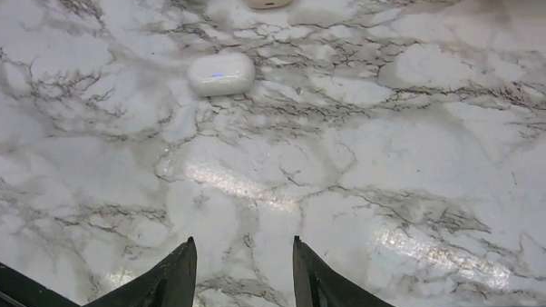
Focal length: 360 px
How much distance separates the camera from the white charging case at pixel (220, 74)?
approx. 35.0 centimetres
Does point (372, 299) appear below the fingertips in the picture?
yes
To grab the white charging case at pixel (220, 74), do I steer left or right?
left
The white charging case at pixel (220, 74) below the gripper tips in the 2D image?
no
